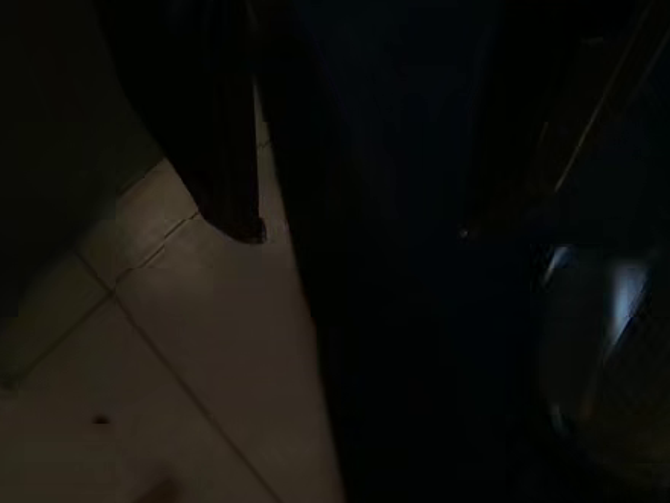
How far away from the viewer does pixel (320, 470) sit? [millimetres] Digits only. 584
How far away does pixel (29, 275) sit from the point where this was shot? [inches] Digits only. 31
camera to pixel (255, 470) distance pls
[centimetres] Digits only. 60
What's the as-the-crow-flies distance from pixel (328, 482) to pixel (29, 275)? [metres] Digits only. 0.50
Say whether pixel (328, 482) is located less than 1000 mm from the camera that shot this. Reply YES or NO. YES
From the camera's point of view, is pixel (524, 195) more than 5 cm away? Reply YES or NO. YES
